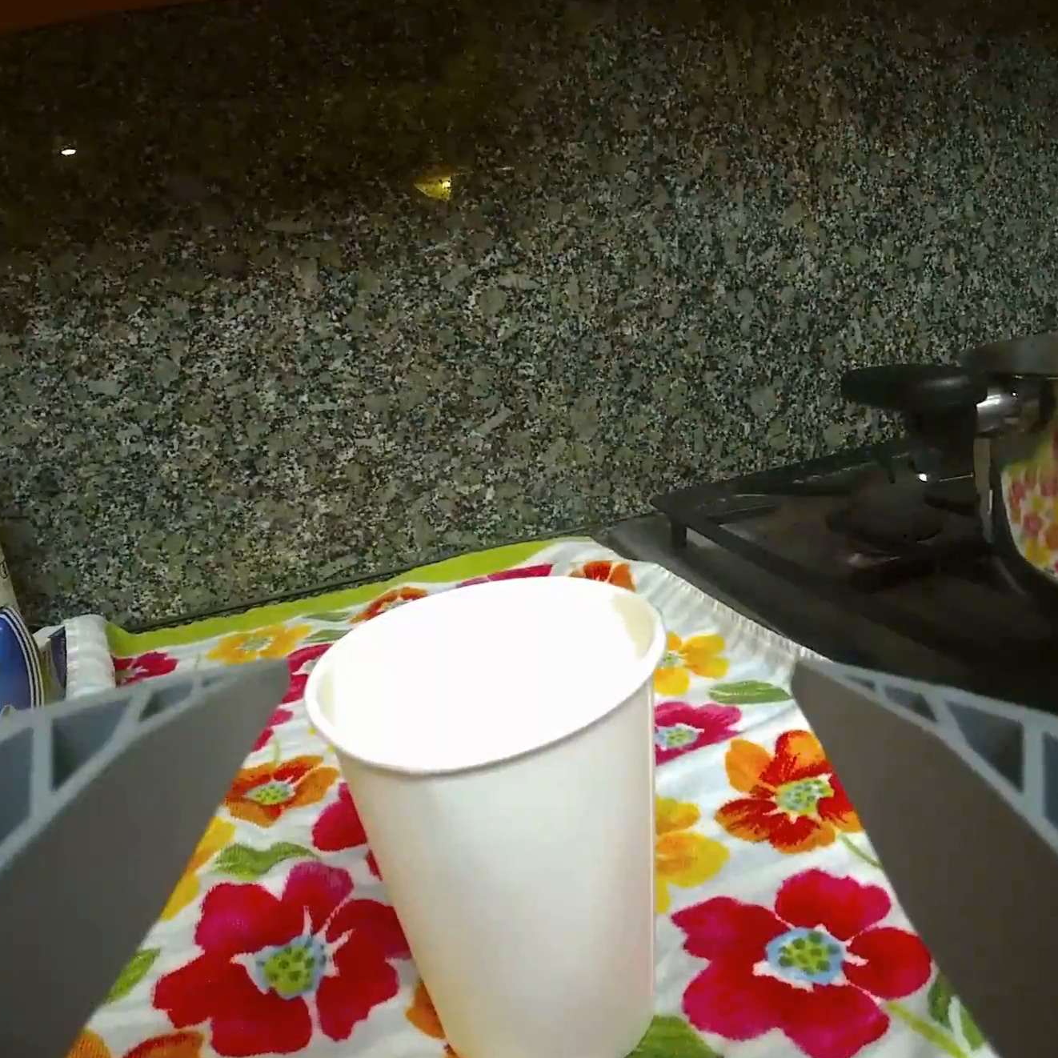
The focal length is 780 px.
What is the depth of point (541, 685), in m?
0.21
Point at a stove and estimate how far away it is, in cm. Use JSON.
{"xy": [854, 554], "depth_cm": 45.0}
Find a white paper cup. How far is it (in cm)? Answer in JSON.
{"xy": [484, 714], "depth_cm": 20.9}
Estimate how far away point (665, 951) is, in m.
0.21
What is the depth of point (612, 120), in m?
0.62
